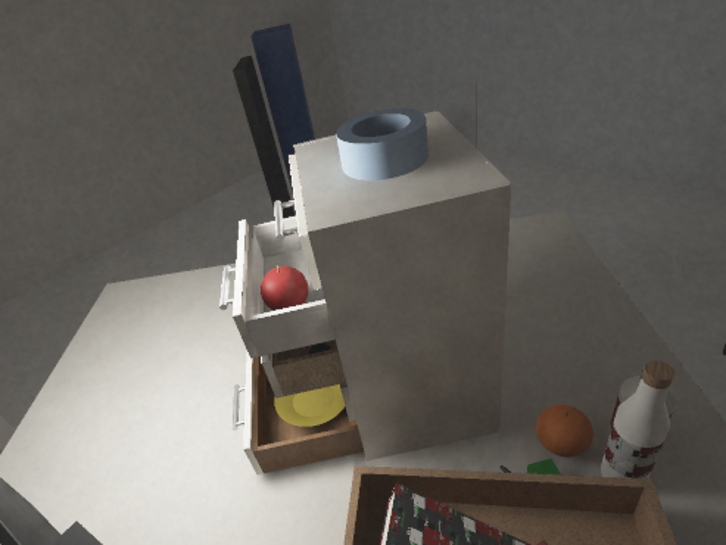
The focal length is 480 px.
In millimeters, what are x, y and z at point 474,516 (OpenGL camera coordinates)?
(164, -362, -698)

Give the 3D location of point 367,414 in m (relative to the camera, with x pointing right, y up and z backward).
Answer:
(0.005, -0.221, -0.728)

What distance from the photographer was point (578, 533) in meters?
0.663

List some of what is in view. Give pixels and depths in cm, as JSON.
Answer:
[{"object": "bottle", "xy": [639, 426], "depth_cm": 62.4}]

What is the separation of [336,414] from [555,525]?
1.242 feet

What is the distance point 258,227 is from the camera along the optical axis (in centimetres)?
80.3

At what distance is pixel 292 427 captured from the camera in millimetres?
861

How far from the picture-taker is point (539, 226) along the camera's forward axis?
129.0 centimetres

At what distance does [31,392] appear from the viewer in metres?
2.166

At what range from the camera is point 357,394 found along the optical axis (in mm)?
697

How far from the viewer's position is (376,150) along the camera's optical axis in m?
0.585

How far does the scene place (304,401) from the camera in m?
0.903

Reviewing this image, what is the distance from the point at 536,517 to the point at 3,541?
655 mm

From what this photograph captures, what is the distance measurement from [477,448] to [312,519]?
29.3cm
